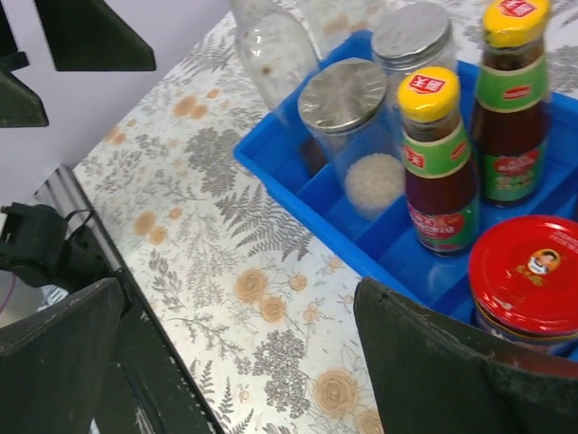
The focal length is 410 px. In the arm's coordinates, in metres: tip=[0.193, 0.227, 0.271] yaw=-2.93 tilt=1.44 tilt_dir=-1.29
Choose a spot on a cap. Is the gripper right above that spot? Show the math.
Cap: at (428, 94)
Spot straight below the gripper: (385, 396)
Gap right in the picture ~ 0.086 m
Gap up in the picture ~ 0.124 m
Picture right, in the arm's axes = (cos(yaw), sin(yaw)) = (cos(-2.93), sin(-2.93)) = (-0.978, -0.210)
Picture up, in the arm's axes = (-sin(yaw), cos(yaw)) = (0.210, -0.978)
Move = gap right * picture right + gap up * picture up = 0.086 * (-0.978, -0.210) + 0.124 * (0.210, -0.978) = (-0.058, -0.139) m
New position = tip + move = (0.193, 0.227) + (-0.058, -0.139) = (0.135, 0.088) m
Length of the move = sqrt((-0.058)**2 + (-0.139)**2) = 0.151 m
Lined up (within 0.02 m)? 0.151 >= 0.02, so no
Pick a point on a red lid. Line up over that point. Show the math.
Red lid: at (546, 270)
Spot straight below the gripper: (385, 396)
Gap right in the picture ~ 0.116 m
Gap up in the picture ~ 0.030 m
Picture right, in the arm's axes = (cos(yaw), sin(yaw)) = (cos(-2.93), sin(-2.93)) = (-0.978, -0.210)
Picture up, in the arm's axes = (-sin(yaw), cos(yaw)) = (0.210, -0.978)
Move = gap right * picture right + gap up * picture up = 0.116 * (-0.978, -0.210) + 0.030 * (0.210, -0.978) = (-0.107, -0.054) m
New position = tip + move = (0.193, 0.227) + (-0.107, -0.054) = (0.086, 0.173) m
Length of the move = sqrt((-0.107)**2 + (-0.054)**2) = 0.120 m
Lined up to begin with (within 0.02 m)? 0.120 >= 0.02, so no
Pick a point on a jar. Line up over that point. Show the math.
Jar: at (342, 97)
Spot straight below the gripper: (385, 396)
Gap right in the picture ~ 0.035 m, ignoring height (the point only appears left of the landing spot because of the viewpoint)
Gap up in the picture ~ 0.185 m
Picture right, in the arm's axes = (cos(yaw), sin(yaw)) = (cos(-2.93), sin(-2.93)) = (-0.978, -0.210)
Picture up, in the arm's axes = (-sin(yaw), cos(yaw)) = (0.210, -0.978)
Move = gap right * picture right + gap up * picture up = 0.035 * (-0.978, -0.210) + 0.185 * (0.210, -0.978) = (0.005, -0.188) m
New position = tip + move = (0.193, 0.227) + (0.005, -0.188) = (0.198, 0.039) m
Length of the move = sqrt(0.005**2 + (-0.188)**2) = 0.188 m
Lined up to begin with (within 0.02 m)? 0.188 >= 0.02, so no
